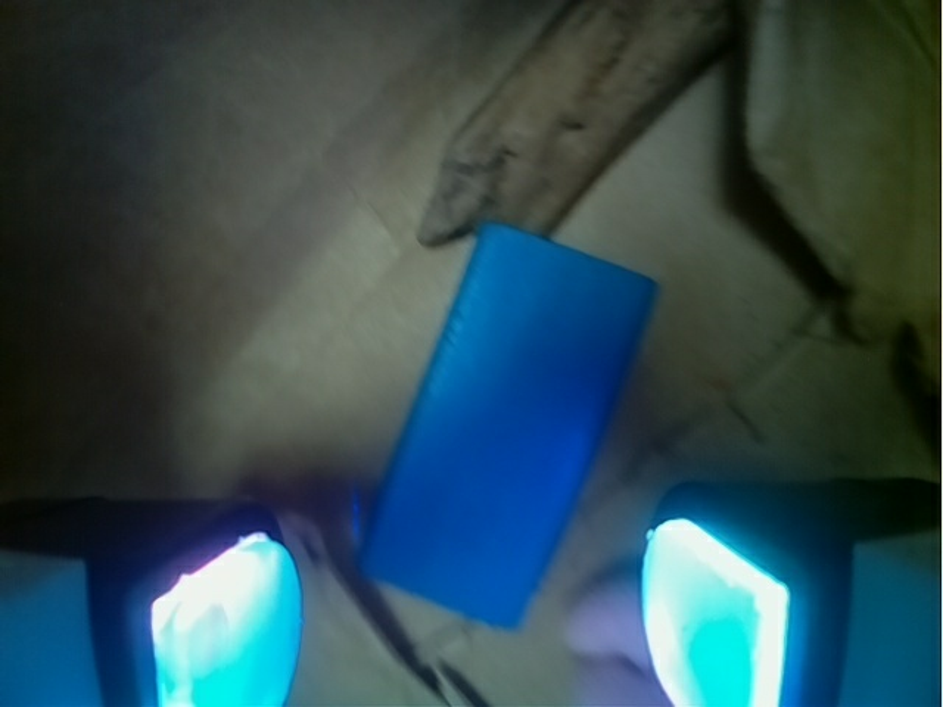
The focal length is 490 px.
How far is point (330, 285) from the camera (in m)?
0.090
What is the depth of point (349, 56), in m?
0.077
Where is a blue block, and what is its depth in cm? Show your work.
Location: (538, 342)
Opposite edges: (438, 603), (574, 251)
Size in pixels = sqrt((574 - 438)^2 + (603 - 251)^2) = 377 px
True size: about 6.0 cm
Distance from the camera = focal length * true size / size in pixels = 490 * 6.0 / 377 = 7.8 cm
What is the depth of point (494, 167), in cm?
7.5
